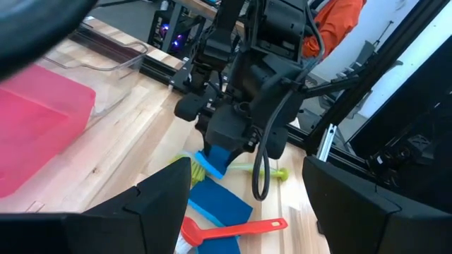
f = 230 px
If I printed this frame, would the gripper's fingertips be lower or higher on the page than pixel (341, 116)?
lower
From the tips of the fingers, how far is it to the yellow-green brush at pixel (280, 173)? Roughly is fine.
407 millimetres
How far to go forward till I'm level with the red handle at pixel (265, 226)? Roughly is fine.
192 millimetres
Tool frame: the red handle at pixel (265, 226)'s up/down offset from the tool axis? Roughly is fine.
down 213 millimetres
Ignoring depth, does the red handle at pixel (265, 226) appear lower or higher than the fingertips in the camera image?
lower
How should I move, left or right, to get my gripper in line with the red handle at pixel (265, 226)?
right
